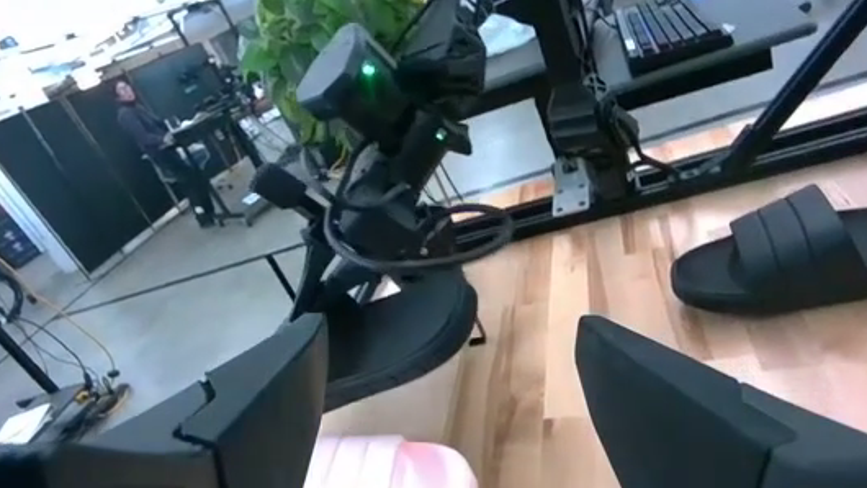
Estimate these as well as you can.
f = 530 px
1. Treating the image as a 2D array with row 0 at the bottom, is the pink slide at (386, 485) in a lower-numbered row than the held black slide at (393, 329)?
yes
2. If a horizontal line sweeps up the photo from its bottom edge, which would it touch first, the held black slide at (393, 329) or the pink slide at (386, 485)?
the pink slide
